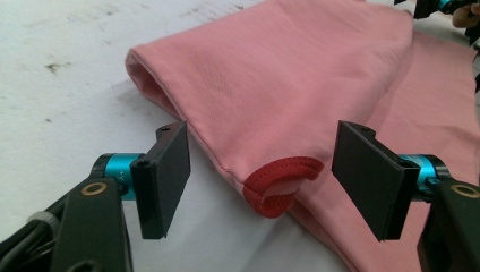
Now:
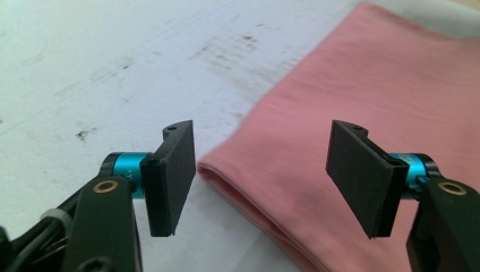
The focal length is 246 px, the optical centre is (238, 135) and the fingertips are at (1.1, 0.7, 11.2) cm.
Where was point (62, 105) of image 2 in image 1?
[31, 37]
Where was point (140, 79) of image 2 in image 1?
[125, 26]
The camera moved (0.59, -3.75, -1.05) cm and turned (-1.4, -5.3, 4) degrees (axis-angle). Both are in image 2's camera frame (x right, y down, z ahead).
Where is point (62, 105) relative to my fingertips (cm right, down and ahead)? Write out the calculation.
Match in image 1: (31, 37)
Lens distortion: small
Without the rotation = (31, 37) rotated by (1.4, 5.3, -4) degrees = (60, 50)
Parallax in y = 50 - 105 = -55 px
Pixels from centre = 50 - 135 = -85 px
Depth = (focal length · move down - pixels from centre · move ahead) / parallax = (246 · (-3.75) - (-85) · (-1.05)) / (-55) = (-922.5 - 89.25) / (-55) = -1011.75 / (-55) = 18.4 cm
Right of the camera = (x - centre x) · depth / focal length = (62 - 238) · 18.4 / 246 = -13.2 cm
Down from the camera = (y - centre y) · depth / focal length = (105 - 135) · 18.4 / 246 = -2.2 cm
Offset = (right, down, depth) - fingertips = (-13.2, -2.2, 18.4) - (1.1, 0.7, 11.2) = (-14.3, -2.9, 7.2) cm
Between the fingers? no
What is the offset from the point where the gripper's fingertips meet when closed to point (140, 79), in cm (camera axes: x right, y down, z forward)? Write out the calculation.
Match in image 1: (125, 26)
Lens distortion: small
Without the rotation = (125, 26) rotated by (1.4, 5.3, -4) degrees = (143, 30)
Parallax in y = 30 - 79 = -49 px
Pixels from centre = 30 - 135 = -105 px
Depth = (focal length · move down - pixels from centre · move ahead) / parallax = (246 · (-3.75) - (-105) · (-1.05)) / (-49) = (-922.5 - 110.25) / (-49) = -1032.75 / (-49) = 21.1 cm
Right of the camera = (x - centre x) · depth / focal length = (140 - 238) · 21.1 / 246 = -8.4 cm
Down from the camera = (y - centre y) · depth / focal length = (79 - 135) · 21.1 / 246 = -4.8 cm
Offset = (right, down, depth) - fingertips = (-8.4, -4.8, 21.1) - (1.1, 0.7, 11.2) = (-9.5, -5.5, 9.9) cm
Between the fingers? no
